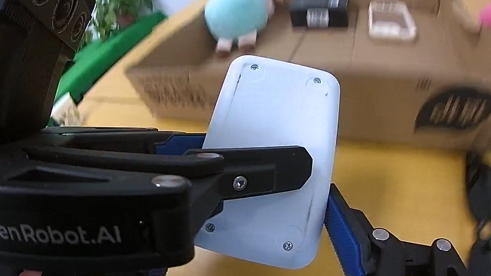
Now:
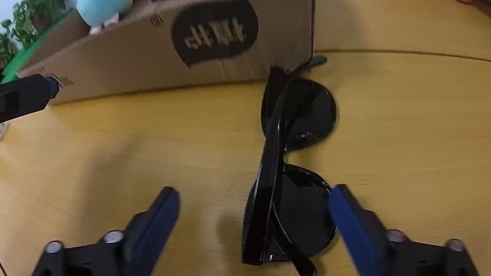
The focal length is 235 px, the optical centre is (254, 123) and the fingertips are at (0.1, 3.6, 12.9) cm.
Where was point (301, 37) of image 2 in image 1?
out of view
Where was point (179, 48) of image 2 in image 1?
[422, 112]
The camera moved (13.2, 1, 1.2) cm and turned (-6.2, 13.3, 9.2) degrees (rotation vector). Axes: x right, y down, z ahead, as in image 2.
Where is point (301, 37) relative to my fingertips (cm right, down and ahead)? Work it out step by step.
In image 1: out of view, so can't triangulate
Depth ≈ 12.5 cm
Right of the camera ≈ 2.6 cm
Down from the camera ≈ -4.9 cm
Offset = (right, down, depth) - fingertips = (2.6, -4.9, 12.5) - (0.1, 3.6, 12.9) = (2.5, -8.5, -0.4) cm
If I closed now, would that point be between the fingertips? no
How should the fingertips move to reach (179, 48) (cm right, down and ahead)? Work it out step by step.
In image 1: (422, 112)
Lens distortion: too large to triangulate
Depth ≈ 14.0 cm
Right of the camera ≈ -4.9 cm
Down from the camera ≈ -4.8 cm
Offset = (right, down, depth) - fingertips = (-4.9, -4.8, 14.0) - (0.1, 3.6, 12.9) = (-5.0, -8.4, 1.1) cm
If I closed now, would that point be between the fingertips? no
